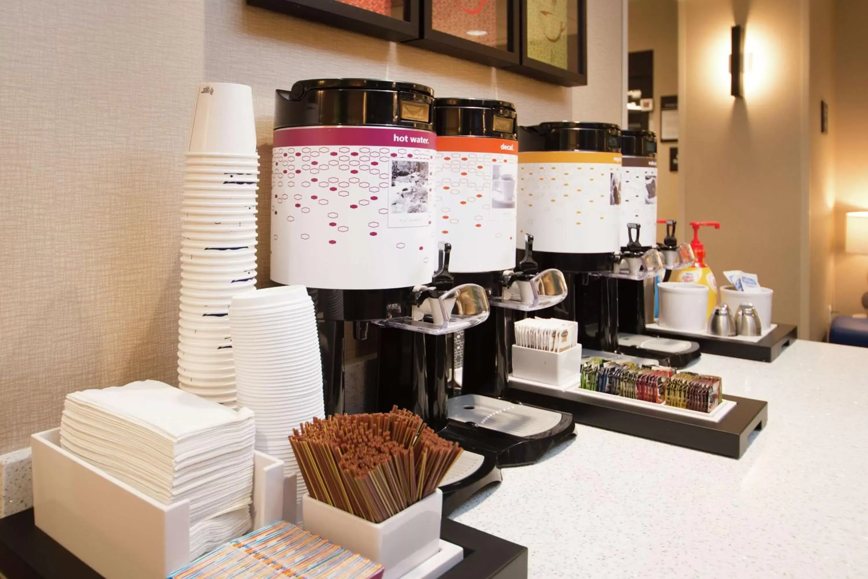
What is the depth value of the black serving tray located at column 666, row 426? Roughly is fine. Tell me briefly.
The depth is 5ft.

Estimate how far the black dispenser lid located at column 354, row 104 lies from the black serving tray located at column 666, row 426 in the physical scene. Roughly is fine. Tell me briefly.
Just about 2ft.

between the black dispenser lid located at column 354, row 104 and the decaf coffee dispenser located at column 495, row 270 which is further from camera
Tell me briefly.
The decaf coffee dispenser lies farther out.

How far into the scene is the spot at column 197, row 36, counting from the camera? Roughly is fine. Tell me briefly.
Roughly 4ft.

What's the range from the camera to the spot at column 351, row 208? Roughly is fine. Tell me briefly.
The depth is 4ft.

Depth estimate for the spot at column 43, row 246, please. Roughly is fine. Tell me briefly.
Around 4ft.

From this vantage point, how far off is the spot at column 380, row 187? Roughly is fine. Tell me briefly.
I'd say 4ft.

